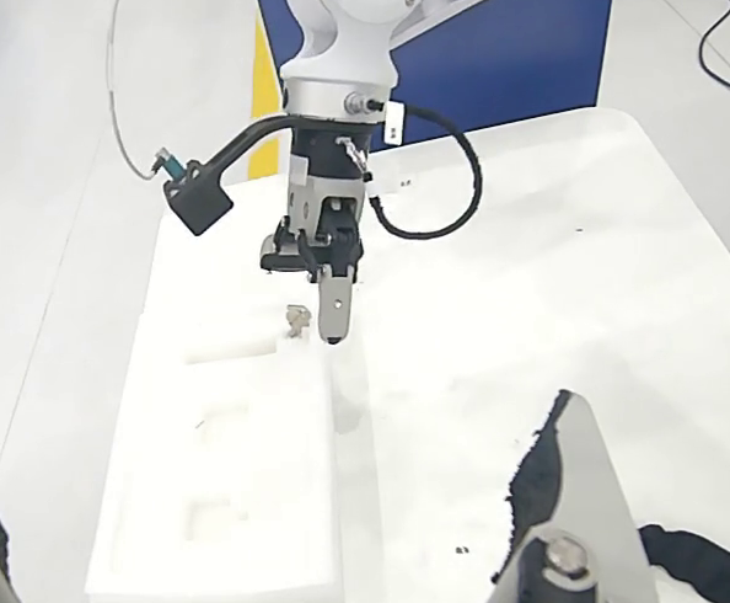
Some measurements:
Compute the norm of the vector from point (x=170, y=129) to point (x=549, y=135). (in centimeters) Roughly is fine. 173 cm
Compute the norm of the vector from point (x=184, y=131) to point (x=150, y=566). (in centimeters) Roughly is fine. 198 cm
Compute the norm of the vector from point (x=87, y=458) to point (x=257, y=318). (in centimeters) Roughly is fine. 89 cm
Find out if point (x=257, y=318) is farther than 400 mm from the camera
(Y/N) Y
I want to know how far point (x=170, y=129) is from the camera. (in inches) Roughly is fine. 85 in
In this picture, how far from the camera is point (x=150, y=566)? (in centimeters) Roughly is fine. 42 cm
